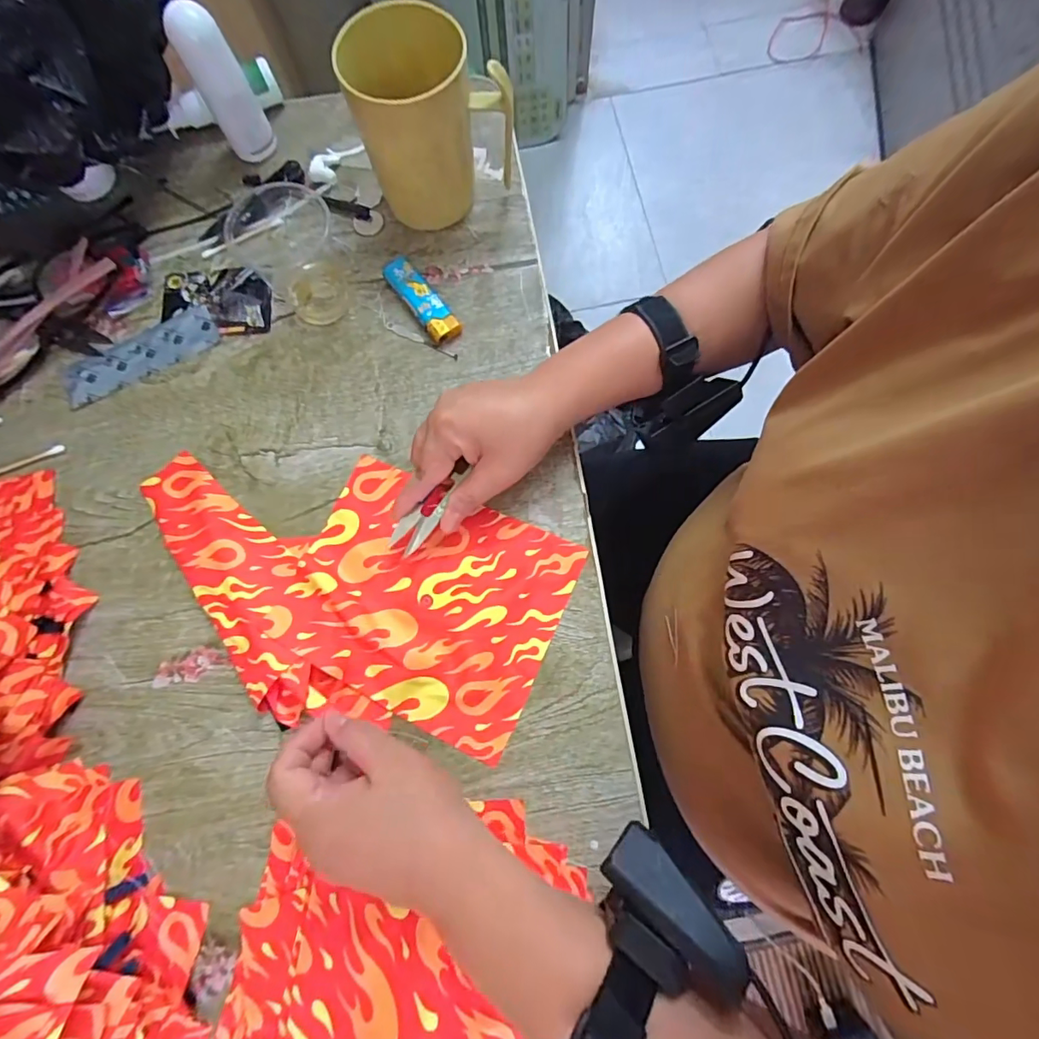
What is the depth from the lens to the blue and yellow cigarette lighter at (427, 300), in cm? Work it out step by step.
Edges: (391, 260), (453, 340)
True size across the view: about 7.8 cm
Size in the image = sqrt((453 - 391)^2 + (340 - 260)^2) = 101 px
Focal length: about 500 px
Distance from the camera = focal length * true size / size in the image = 500 * 7.8 / 101 = 38.6 cm
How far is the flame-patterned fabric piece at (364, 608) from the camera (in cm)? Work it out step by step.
Edges: (139, 489), (544, 661)
True size across the view: about 29.8 cm
Size in the image = sqrt((544 - 139)^2 + (661 - 489)^2) = 440 px
Distance from the camera = focal length * true size / size in the image = 500 * 29.8 / 440 = 33.9 cm
